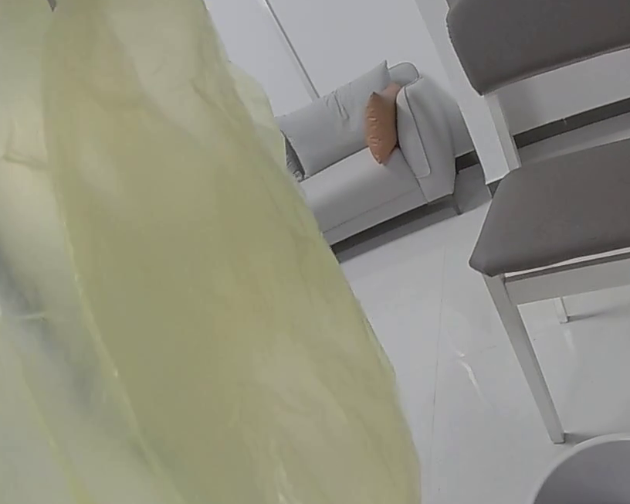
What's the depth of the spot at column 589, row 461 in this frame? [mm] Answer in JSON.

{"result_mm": 367}

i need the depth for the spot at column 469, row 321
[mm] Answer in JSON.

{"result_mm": 1121}

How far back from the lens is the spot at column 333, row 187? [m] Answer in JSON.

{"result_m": 2.020}

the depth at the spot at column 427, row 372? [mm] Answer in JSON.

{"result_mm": 1043}

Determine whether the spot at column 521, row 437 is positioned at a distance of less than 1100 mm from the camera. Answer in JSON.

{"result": true}

